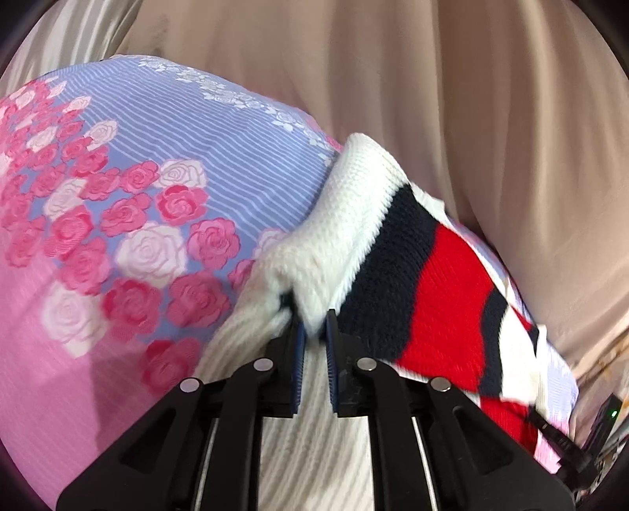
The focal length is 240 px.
**What's the as-the-crow-flies distance from the spot at pixel (363, 316) to the small knit sweater located at (444, 299)? Report lengths in metres. Roughly is fine. Number only.**
0.08

**Point to a floral bedspread.**
(130, 220)

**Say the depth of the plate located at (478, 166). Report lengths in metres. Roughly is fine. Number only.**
plate not visible

**quick check: the spot at pixel (429, 287) or the spot at pixel (513, 194) closer to cam?**
spot at pixel (429, 287)

**Locate a beige curtain with one point.**
(433, 98)

